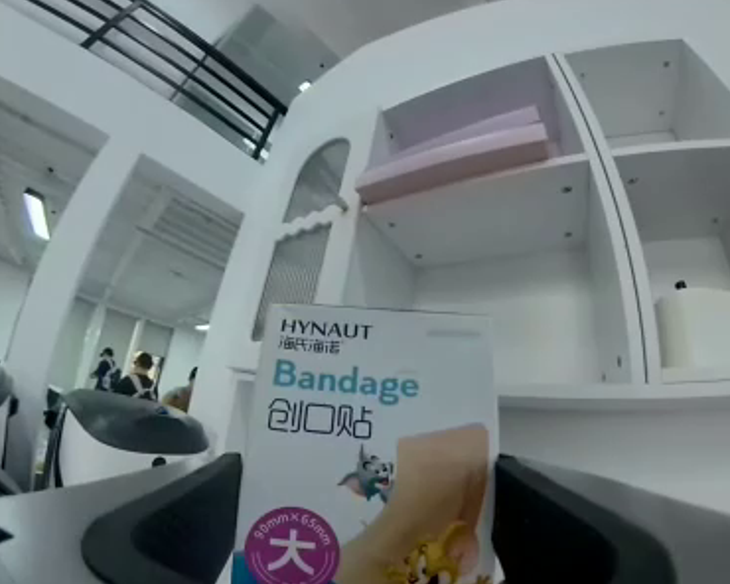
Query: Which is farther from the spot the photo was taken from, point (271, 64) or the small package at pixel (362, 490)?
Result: Point (271, 64)
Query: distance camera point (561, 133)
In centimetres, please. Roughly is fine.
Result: 52 cm
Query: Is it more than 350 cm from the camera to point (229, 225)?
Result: Nope
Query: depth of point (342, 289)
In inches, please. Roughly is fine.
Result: 19 in
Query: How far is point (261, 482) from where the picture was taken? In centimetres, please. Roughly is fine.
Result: 7 cm
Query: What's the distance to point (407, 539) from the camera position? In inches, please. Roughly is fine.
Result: 3 in
